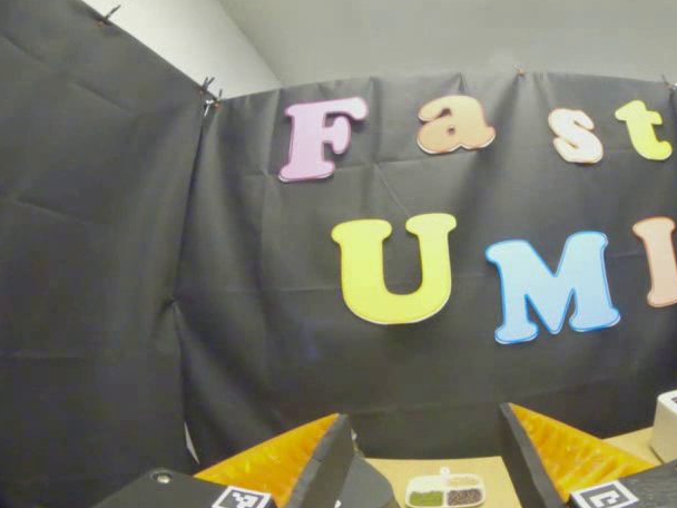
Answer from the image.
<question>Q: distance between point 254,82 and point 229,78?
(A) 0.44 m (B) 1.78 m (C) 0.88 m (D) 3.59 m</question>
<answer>(A) 0.44 m</answer>
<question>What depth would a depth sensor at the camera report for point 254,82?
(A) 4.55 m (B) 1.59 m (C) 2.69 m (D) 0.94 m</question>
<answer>(C) 2.69 m</answer>
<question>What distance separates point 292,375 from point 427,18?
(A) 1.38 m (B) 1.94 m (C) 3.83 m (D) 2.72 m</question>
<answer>(D) 2.72 m</answer>
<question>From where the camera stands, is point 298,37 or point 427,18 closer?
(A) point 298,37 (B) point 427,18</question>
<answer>(B) point 427,18</answer>
